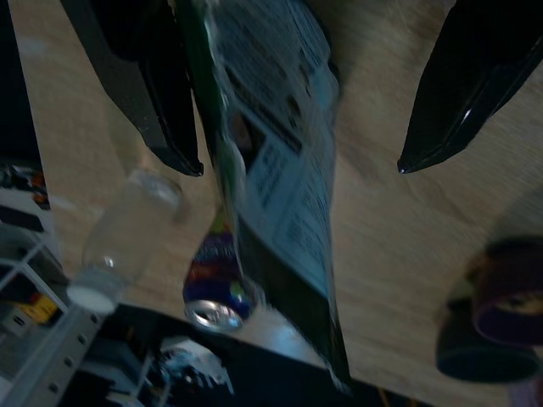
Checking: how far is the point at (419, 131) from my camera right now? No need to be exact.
~0.10 m
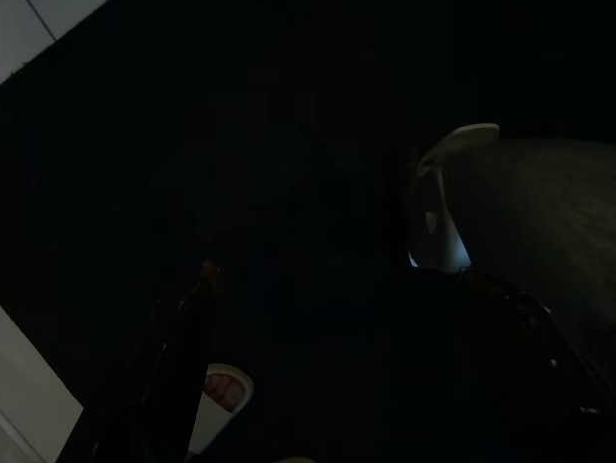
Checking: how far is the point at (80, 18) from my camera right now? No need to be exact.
~0.52 m
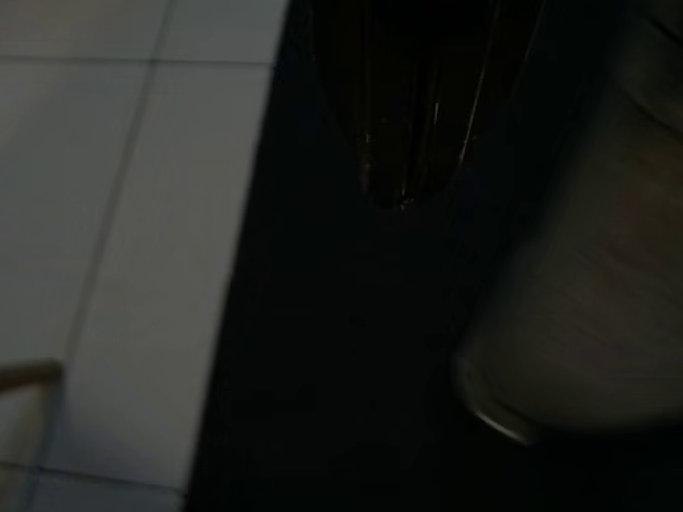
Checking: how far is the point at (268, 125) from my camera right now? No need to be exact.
~0.72 m
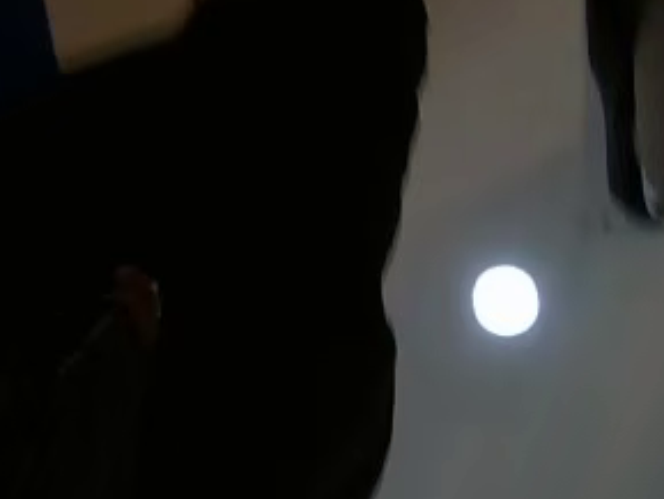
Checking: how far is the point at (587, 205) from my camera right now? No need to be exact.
~0.62 m
